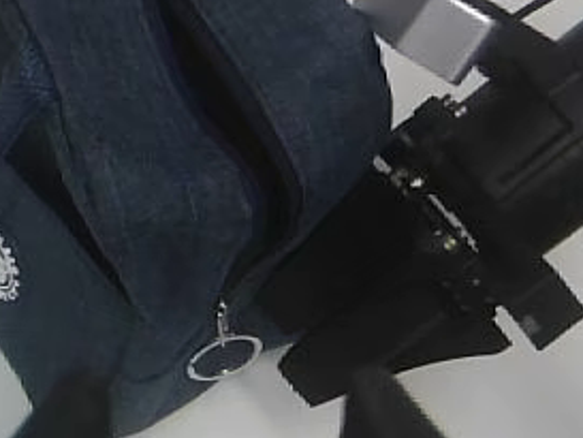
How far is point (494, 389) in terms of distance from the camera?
493 millimetres

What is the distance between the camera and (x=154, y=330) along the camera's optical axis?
0.304 meters

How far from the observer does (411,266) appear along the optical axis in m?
0.335

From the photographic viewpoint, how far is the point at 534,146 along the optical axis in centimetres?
32.6

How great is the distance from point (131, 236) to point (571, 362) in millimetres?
297

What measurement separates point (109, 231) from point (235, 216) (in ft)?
0.112

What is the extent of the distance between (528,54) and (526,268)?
6.6cm

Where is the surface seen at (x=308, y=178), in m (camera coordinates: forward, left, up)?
(0.282, -0.005, 0.011)

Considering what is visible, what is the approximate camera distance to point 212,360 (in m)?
0.358

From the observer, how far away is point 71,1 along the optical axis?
0.888ft

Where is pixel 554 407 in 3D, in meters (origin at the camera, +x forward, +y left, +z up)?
(0.497, -0.119, -0.085)

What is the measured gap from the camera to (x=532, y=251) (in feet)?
1.096

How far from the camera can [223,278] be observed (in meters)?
0.299

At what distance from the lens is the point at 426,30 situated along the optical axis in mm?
324

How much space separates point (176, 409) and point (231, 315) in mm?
94

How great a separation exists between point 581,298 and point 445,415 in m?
0.099

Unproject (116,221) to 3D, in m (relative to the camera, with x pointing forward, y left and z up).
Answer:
(0.273, 0.046, -0.001)
